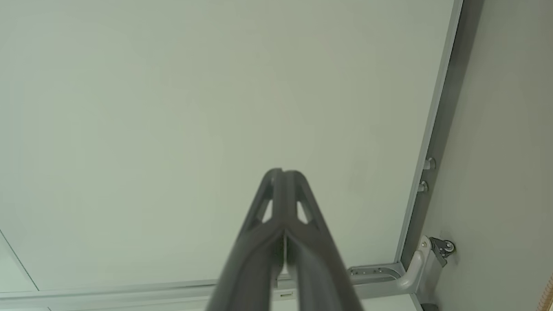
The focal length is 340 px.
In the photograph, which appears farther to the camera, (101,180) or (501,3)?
(101,180)

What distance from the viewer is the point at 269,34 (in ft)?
2.28

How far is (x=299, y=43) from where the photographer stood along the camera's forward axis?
70.8 cm

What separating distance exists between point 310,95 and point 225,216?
414 millimetres

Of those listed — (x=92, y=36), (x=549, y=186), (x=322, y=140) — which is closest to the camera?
(x=549, y=186)

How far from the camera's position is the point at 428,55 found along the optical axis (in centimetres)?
73.8

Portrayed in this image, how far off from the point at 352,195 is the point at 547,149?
1.506 feet

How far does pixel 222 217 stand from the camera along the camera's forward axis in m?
0.94

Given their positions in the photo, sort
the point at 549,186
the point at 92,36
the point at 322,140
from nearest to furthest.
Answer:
1. the point at 549,186
2. the point at 92,36
3. the point at 322,140

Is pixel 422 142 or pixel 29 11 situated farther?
pixel 422 142

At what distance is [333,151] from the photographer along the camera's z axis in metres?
0.85

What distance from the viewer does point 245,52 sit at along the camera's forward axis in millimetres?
712

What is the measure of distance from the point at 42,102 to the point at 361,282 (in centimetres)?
97.8

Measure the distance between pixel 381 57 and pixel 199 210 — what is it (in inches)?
23.70

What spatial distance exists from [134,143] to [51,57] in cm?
24.7

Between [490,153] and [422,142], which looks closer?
[490,153]

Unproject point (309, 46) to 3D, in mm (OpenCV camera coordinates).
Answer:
(70, -232, 714)

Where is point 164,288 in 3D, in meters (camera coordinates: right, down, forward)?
(-0.361, 0.429, 1.077)

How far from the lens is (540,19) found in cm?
56.5

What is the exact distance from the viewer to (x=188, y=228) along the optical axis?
37.60 inches

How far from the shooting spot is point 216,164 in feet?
2.79

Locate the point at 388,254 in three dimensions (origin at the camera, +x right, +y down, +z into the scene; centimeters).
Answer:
(35.3, 31.3, 106.9)

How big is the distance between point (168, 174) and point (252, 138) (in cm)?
23.9
